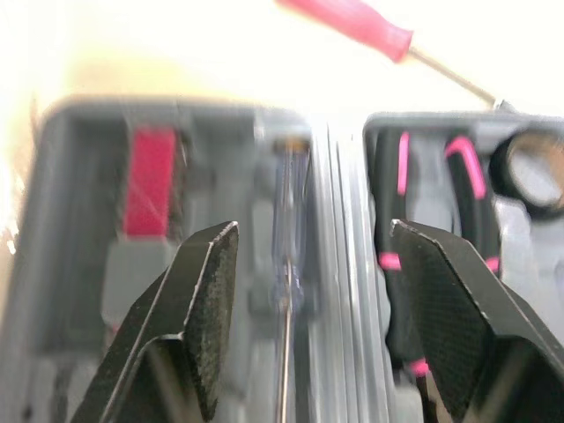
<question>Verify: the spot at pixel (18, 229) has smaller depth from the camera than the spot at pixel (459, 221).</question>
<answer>yep</answer>
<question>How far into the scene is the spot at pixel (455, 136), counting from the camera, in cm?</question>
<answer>It's 15.3cm away.</answer>
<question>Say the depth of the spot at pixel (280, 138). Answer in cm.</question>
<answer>Looks like 14.5cm.</answer>
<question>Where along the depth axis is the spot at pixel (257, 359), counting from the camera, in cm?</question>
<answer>The depth is 12.8cm.</answer>
